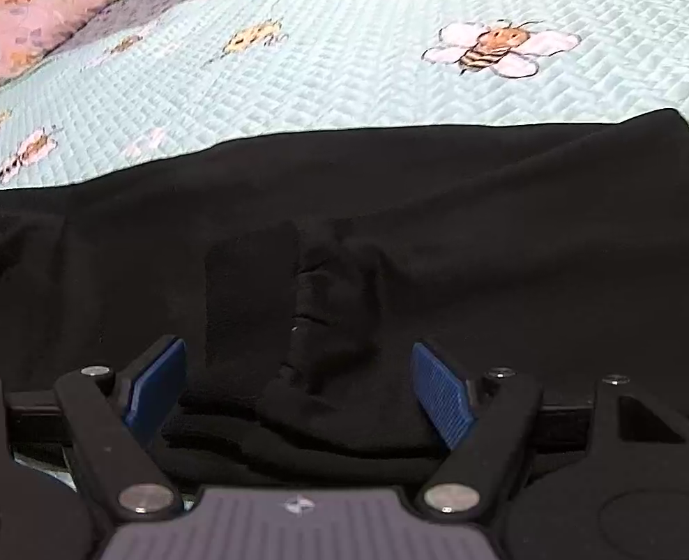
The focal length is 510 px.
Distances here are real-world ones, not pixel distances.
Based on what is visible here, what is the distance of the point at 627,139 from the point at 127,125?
1.631ft

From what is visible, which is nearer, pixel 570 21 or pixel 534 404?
pixel 534 404

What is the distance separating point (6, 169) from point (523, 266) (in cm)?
64.9

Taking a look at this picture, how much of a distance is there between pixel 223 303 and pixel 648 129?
0.25m

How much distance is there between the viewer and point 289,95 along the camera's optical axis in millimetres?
450

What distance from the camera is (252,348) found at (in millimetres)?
233

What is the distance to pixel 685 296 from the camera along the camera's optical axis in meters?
0.18

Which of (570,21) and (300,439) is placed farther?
(570,21)

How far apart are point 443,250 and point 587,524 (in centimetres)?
19.8

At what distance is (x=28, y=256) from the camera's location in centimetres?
34.7

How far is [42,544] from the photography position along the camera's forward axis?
0.05 m

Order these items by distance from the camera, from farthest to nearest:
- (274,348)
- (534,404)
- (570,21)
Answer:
(570,21) → (274,348) → (534,404)

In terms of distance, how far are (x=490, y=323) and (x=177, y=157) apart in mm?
295

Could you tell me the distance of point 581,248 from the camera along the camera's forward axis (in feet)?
0.72

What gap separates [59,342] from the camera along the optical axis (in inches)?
10.70

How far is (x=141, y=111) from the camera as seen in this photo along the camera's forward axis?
54.5 cm

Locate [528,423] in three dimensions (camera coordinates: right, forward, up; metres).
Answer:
(0.032, 0.084, -0.025)

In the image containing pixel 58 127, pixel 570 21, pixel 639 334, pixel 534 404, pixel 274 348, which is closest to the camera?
pixel 534 404

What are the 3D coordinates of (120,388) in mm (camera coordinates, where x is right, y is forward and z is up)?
(-44, 95, -22)

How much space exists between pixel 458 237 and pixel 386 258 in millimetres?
37

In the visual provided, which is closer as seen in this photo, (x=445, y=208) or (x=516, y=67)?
(x=445, y=208)

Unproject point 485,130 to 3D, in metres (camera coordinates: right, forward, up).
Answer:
(0.088, 0.303, 0.090)

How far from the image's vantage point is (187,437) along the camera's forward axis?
197 millimetres
